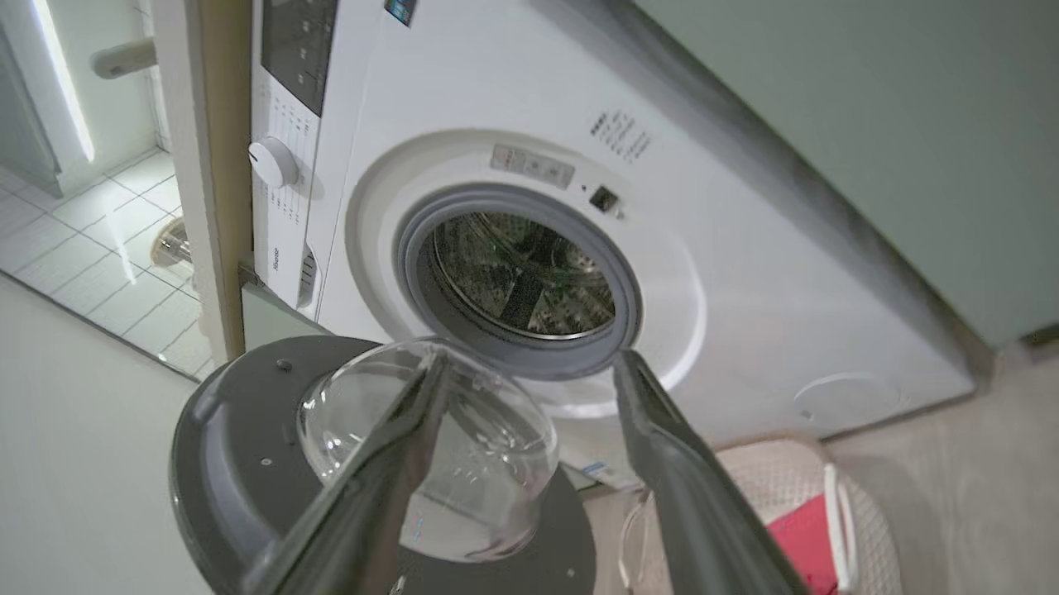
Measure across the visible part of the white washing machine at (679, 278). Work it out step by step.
Actual size ≈ 81.2 cm
Edges: (255, 42), (913, 409)
Apparent size = √((913 − 255)² + (409 − 42)²) = 753 px
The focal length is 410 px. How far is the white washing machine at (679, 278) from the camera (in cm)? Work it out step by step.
Distance from the camera = focal length × actual size ÷ apparent size = 410 × 81.2 ÷ 753 = 44.2 cm
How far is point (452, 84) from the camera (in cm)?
34.6
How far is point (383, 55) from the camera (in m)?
0.346
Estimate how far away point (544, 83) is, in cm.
32.7
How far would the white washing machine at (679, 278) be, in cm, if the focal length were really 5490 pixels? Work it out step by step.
Distance from the camera = focal length × actual size ÷ apparent size = 5490 × 81.2 ÷ 753 = 592.0 cm
